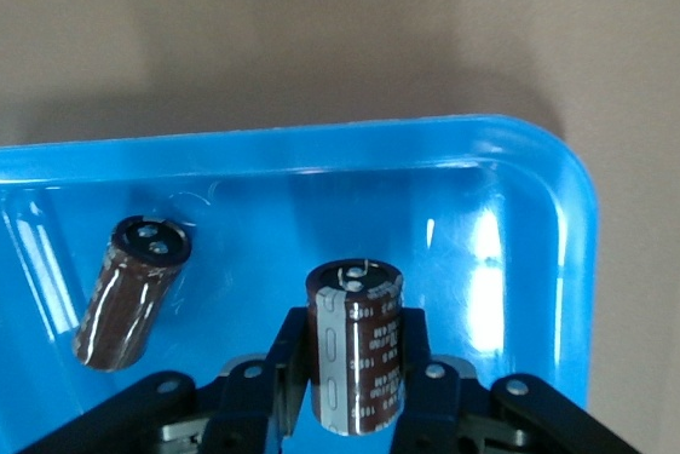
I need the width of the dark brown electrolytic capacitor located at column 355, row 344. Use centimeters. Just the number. 2.7
